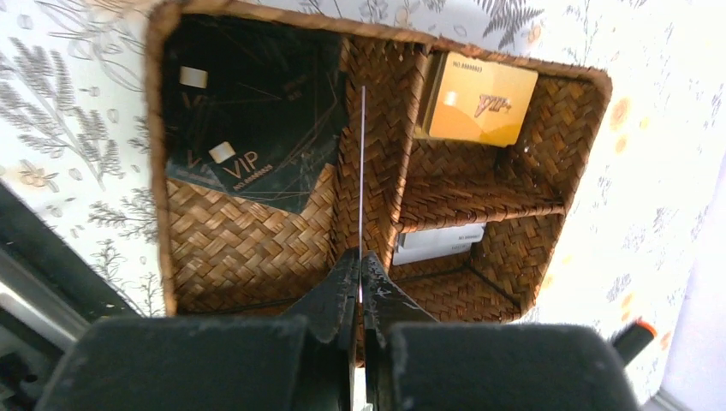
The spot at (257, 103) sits 7.9 in from the camera.
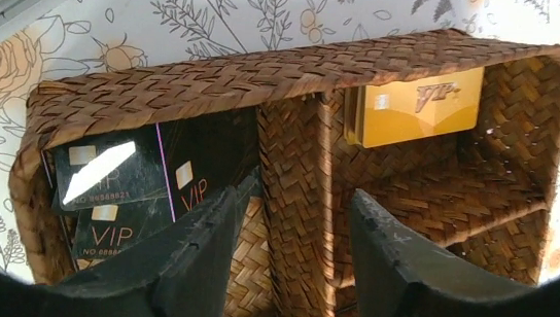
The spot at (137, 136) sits 8.2 in from the camera.
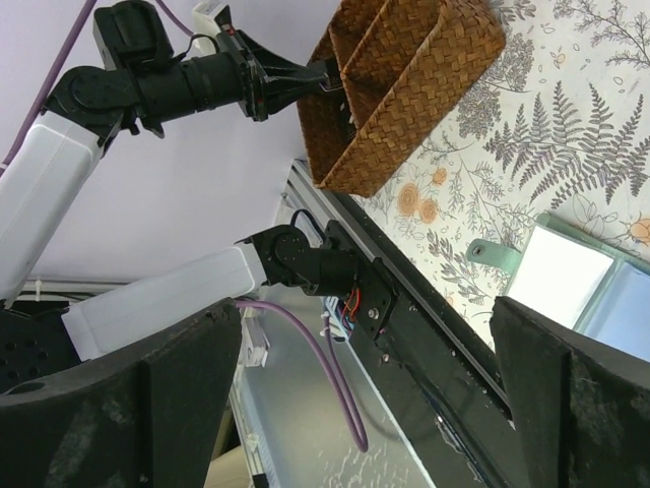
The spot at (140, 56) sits 19.3 in from the camera.
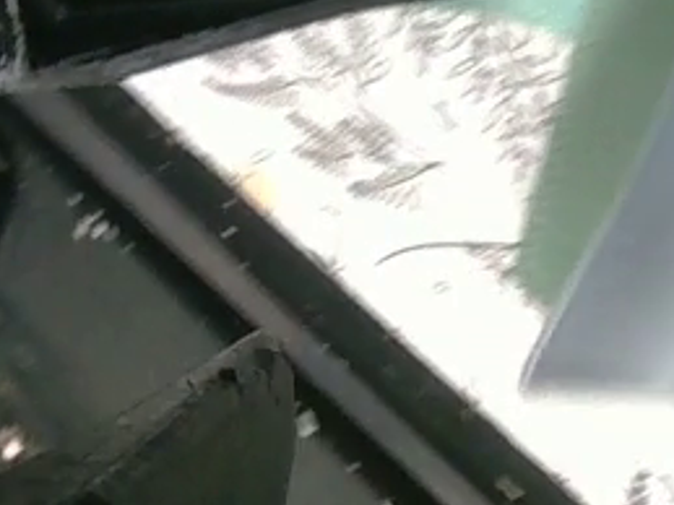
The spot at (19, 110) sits 11.8 in from the camera.
